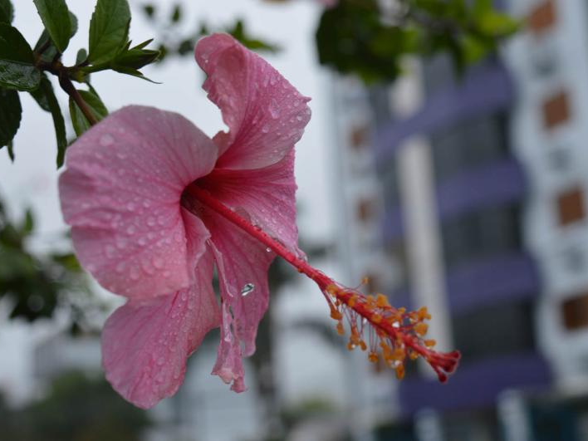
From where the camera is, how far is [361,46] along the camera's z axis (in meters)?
1.53

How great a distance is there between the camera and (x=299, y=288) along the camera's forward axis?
14.1m

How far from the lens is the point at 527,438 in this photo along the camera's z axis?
5796mm

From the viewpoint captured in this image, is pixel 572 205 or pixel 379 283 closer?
pixel 572 205

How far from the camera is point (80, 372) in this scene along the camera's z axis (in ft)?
87.3

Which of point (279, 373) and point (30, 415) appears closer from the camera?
point (279, 373)

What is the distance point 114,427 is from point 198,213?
2198cm

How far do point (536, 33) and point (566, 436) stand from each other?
342 inches

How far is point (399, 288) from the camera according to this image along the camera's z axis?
14795 mm

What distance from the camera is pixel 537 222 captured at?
12074 mm

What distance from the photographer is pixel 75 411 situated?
25177 mm

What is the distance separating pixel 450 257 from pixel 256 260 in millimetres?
12674

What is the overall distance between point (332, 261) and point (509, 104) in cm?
494

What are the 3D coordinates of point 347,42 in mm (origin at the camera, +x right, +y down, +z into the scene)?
(102, -340, 1518)

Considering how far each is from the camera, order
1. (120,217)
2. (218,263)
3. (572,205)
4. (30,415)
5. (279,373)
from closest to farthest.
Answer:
(120,217), (218,263), (572,205), (279,373), (30,415)

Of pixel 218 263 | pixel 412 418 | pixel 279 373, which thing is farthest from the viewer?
pixel 279 373

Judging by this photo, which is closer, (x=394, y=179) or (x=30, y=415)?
(x=394, y=179)

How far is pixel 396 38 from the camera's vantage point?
1.50m

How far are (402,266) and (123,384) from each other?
48.0ft

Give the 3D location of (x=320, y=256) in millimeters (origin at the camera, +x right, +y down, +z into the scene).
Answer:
(474, 647, 14388)

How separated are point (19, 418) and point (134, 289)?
27.6 m

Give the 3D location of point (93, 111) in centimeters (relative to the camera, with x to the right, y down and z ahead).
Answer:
(-14, -7, 54)

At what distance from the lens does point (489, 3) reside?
157 cm
